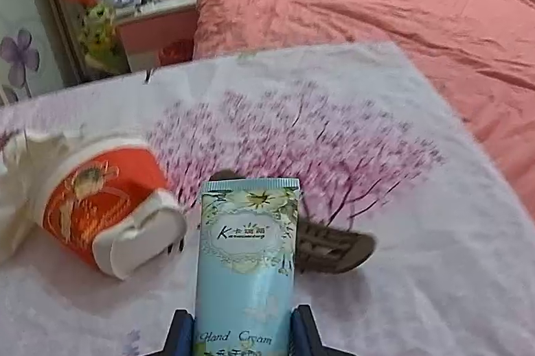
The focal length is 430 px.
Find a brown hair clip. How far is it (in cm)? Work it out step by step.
Location: (334, 245)
Edge pixels: (326, 272), (338, 229)
Apparent span = sqrt((338 - 326)**2 + (272 - 229)**2) = 45 px
Actual span ~ 2.3 cm
Distance from the camera = focal length * actual span / apparent span = 430 * 2.3 / 45 = 22.0 cm
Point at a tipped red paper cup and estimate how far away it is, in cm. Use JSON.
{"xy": [107, 208], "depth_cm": 21.9}
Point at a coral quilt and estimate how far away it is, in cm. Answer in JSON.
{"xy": [520, 71], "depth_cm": 89.4}
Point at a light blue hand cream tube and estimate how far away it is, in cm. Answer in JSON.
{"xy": [245, 305], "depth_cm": 11.5}
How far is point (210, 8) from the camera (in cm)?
152.0
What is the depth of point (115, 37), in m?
2.030
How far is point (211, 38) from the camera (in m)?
1.314
